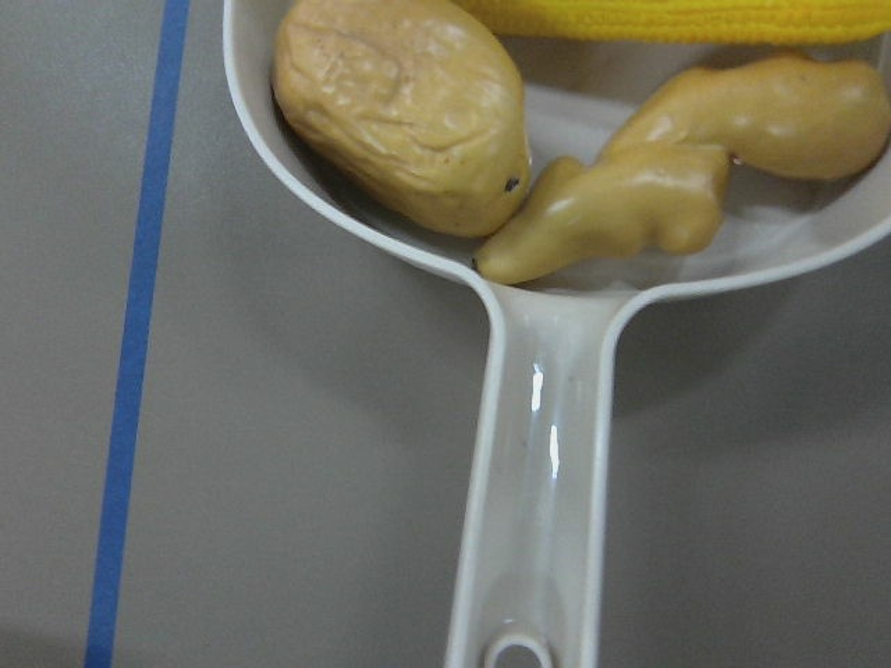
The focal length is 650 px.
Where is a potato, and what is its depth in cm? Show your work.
Position in the image: (400, 89)
Opposite edges: (286, 118), (524, 118)
Apparent span = 524 - 286 = 238 px
Real span ≈ 7.1 cm
Distance from the camera = focal length * real span / apparent span = 650 * 7.1 / 238 = 19.4 cm
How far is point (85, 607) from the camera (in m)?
0.229
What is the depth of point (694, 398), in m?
0.216
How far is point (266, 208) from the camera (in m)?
0.238
